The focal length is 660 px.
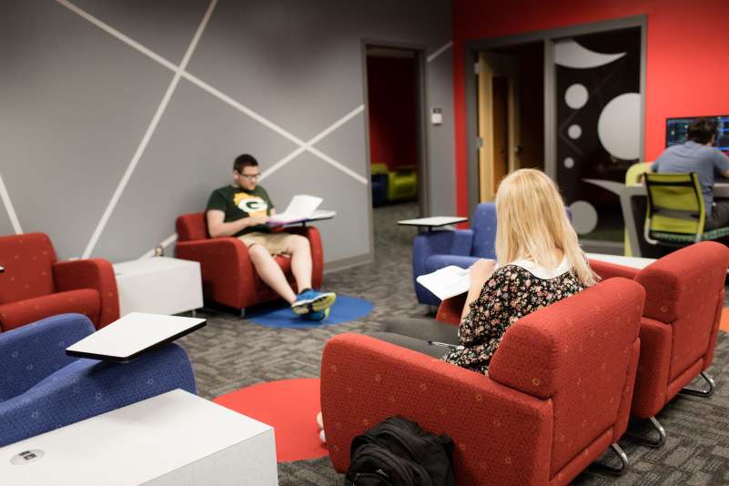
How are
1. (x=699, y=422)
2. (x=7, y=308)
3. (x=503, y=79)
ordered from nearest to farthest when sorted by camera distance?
(x=699, y=422) < (x=7, y=308) < (x=503, y=79)

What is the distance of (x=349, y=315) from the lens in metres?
4.61

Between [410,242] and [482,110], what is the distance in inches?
67.8

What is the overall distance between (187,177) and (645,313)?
368cm

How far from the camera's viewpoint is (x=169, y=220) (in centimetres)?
504

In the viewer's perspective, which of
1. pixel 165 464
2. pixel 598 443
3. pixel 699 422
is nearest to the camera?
pixel 165 464

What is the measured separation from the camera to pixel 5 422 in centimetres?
161

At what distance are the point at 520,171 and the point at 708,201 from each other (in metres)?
3.19

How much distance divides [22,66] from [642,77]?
16.8 feet

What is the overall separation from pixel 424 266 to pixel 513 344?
2.62 m

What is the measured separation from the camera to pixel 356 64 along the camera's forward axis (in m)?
6.36

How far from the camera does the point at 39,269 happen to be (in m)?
4.14

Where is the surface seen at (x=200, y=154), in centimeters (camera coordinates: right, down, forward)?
(-129, -70, 519)

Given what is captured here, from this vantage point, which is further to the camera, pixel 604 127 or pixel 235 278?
pixel 604 127

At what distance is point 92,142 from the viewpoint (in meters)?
4.56

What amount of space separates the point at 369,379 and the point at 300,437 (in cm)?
80

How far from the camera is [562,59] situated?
262 inches

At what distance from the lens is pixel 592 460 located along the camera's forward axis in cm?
213

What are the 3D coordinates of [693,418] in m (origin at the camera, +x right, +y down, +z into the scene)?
(1.38, 0.73, 2.74)

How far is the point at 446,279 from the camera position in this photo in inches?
100

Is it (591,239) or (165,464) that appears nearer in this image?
(165,464)

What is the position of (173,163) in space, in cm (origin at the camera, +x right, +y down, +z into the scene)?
(-146, -61, 502)
